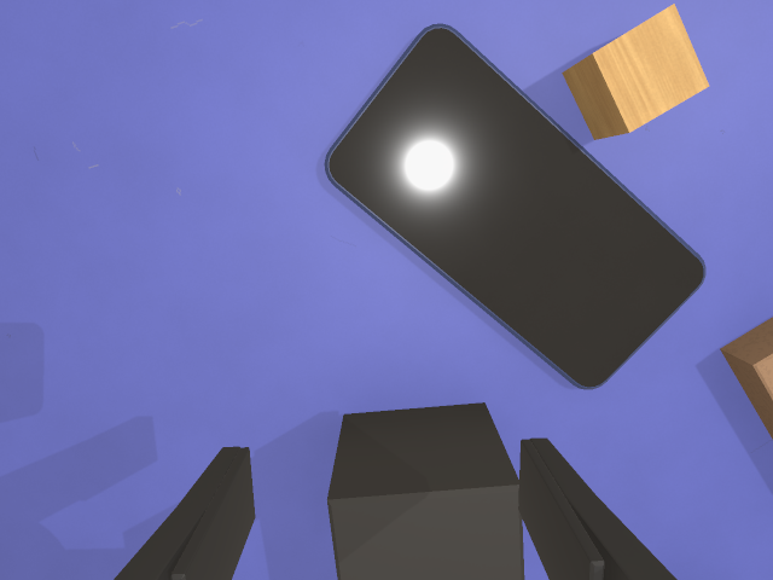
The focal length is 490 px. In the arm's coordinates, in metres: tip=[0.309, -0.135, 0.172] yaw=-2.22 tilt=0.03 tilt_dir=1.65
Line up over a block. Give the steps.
Block: pixel (424, 497)
Where the gripper would land: (387, 349)
Offset right in the image ≈ 0.012 m
Offset up in the image ≈ -0.029 m
Image right, in the arm's axes = (cos(yaw), sin(yaw)) = (cos(-2.22), sin(-2.22)) = (-0.605, -0.797)
Image up, in the arm's axes = (-sin(yaw), cos(yaw)) = (0.797, -0.605)
Move = offset right × image right + offset up × image up = 0.012 × (-0.605, -0.797) + (-0.029) × (0.797, -0.605) = (-0.030, 0.008) m
Target = tip + move = (0.309, -0.135) + (-0.030, 0.008) = (0.279, -0.127) m
Length of the move = √((-0.030)² + 0.008²) = 0.031 m
Lined up to begin with (within 0.02 m)? 0.031 ≥ 0.02, so no
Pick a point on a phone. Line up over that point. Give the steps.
Phone: pixel (512, 209)
Where the gripper would land: (387, 349)
Offset right in the image ≈ 0.051 m
Offset up in the image ≈ 0.060 m
Image right, in the arm's axes = (cos(yaw), sin(yaw)) = (cos(-2.22), sin(-2.22)) = (-0.605, -0.797)
Image up, in the arm's axes = (-sin(yaw), cos(yaw)) = (0.797, -0.605)
Move = offset right × image right + offset up × image up = 0.051 × (-0.605, -0.797) + 0.060 × (0.797, -0.605) = (0.017, -0.077) m
Target = tip + move = (0.309, -0.135) + (0.017, -0.077) = (0.326, -0.212) m
Length of the move = √(0.017² + (-0.077)²) = 0.079 m
Lined up to begin with (within 0.02 m)? 0.079 ≥ 0.02, so no
